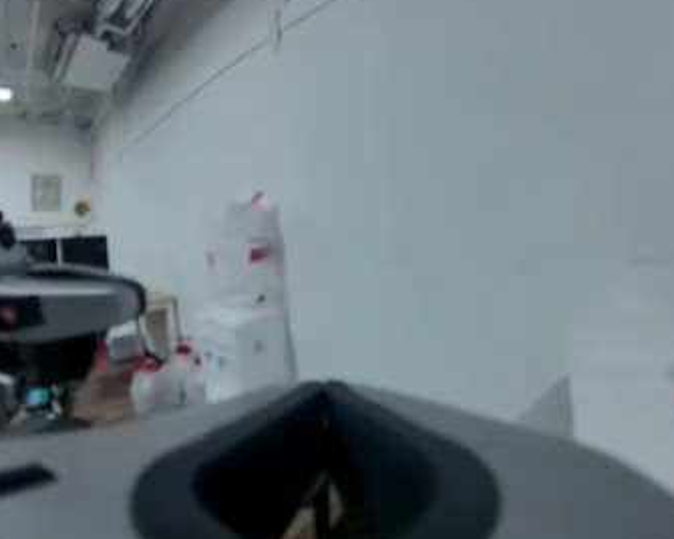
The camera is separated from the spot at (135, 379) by 58 in.
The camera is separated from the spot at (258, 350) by 49 in.
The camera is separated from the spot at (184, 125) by 69 in.
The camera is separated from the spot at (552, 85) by 24 in.
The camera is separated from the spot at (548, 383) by 30 in.
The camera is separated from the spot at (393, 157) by 37 in.
